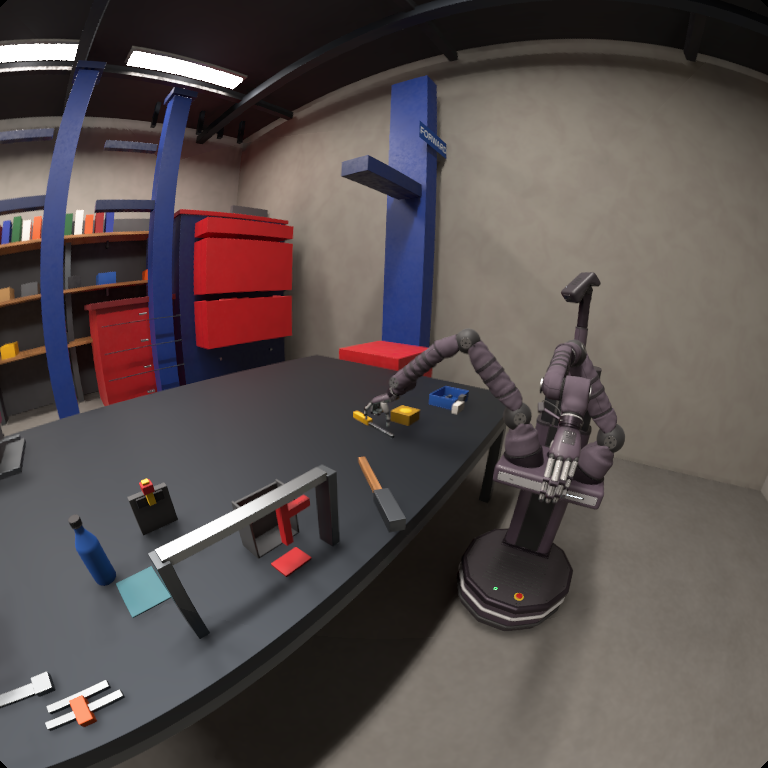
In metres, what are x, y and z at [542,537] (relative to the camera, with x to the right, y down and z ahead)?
(0.809, 0.784, 1.392)

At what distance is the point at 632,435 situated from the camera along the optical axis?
8.901 ft

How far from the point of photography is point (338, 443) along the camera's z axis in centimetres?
138.1

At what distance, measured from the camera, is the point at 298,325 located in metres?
5.215

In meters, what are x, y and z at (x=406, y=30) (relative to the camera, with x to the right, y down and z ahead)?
(0.275, -4.317, 2.245)

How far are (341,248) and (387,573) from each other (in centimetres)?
413.1

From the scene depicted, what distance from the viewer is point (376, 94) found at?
11.132 feet

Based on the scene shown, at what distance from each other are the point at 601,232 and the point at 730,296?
156.4cm

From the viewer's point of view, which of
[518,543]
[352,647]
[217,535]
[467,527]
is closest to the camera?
[217,535]

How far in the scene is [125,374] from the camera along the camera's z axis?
124.95 inches

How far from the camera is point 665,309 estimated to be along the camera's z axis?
227.8cm

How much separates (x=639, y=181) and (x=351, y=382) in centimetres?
344.7

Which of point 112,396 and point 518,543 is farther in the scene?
point 112,396

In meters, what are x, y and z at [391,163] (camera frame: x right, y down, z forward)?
(0.086, -2.539, 3.140)

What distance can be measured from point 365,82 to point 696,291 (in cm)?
515.8

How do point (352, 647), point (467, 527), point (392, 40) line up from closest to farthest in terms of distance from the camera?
point (352, 647)
point (467, 527)
point (392, 40)

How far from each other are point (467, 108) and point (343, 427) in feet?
12.967

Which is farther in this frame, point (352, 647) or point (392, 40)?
point (392, 40)

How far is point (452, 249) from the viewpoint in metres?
3.470

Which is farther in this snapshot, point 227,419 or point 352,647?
point 227,419

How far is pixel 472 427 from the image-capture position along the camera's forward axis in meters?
1.591

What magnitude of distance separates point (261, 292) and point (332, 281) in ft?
3.554

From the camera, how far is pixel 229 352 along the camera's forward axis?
4.240 metres
